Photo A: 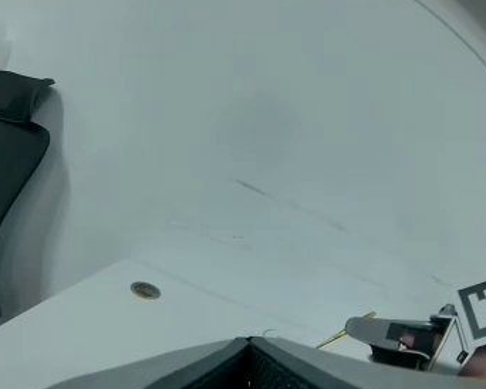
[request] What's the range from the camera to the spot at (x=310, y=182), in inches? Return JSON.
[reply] {"estimate_in": 22}
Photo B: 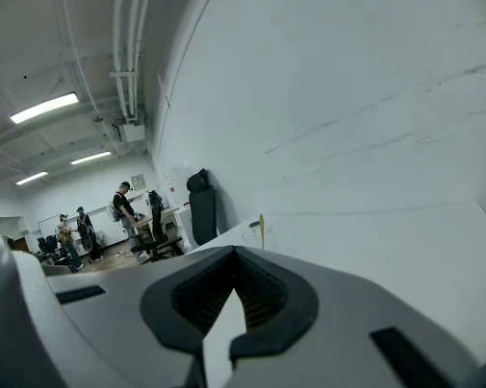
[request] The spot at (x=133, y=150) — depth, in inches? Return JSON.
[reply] {"estimate_in": 160}
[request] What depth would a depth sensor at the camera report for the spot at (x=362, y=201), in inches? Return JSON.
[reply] {"estimate_in": 16}
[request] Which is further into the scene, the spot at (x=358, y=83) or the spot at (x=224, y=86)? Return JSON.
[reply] {"estimate": "spot at (x=224, y=86)"}
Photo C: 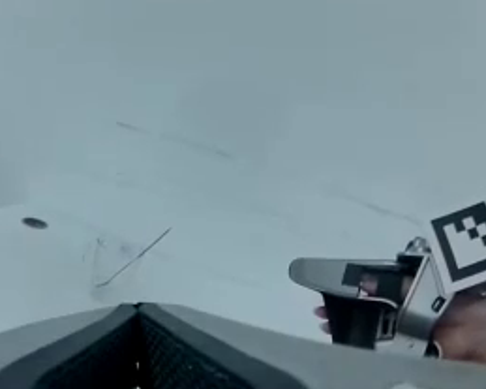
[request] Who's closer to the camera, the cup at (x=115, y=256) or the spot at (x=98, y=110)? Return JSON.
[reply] {"estimate": "cup at (x=115, y=256)"}
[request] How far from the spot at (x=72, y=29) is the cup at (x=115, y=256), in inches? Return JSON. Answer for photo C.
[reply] {"estimate_in": 27}
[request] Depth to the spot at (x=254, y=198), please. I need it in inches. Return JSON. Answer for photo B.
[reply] {"estimate_in": 33}
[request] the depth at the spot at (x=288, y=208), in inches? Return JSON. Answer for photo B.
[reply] {"estimate_in": 26}
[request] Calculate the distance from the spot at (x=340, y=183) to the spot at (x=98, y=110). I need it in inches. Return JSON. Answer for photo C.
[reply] {"estimate_in": 28}
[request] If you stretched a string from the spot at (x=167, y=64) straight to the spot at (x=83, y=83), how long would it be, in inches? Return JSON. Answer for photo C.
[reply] {"estimate_in": 10}
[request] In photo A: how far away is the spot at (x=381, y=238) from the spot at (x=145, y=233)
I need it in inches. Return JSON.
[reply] {"estimate_in": 27}
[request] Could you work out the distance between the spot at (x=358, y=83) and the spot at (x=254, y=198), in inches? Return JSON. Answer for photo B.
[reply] {"estimate_in": 28}
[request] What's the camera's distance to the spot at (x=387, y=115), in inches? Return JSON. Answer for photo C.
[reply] {"estimate_in": 32}
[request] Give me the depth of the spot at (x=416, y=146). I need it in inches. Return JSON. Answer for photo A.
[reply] {"estimate_in": 23}
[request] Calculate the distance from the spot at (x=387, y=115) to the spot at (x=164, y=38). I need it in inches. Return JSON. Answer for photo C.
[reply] {"estimate_in": 26}
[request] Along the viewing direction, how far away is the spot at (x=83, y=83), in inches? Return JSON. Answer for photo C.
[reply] {"estimate_in": 26}
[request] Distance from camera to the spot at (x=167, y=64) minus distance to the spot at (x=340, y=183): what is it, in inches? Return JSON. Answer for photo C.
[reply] {"estimate_in": -5}
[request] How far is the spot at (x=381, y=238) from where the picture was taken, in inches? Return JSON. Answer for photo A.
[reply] {"estimate_in": 22}
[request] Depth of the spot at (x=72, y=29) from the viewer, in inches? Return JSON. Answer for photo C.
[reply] {"estimate_in": 25}
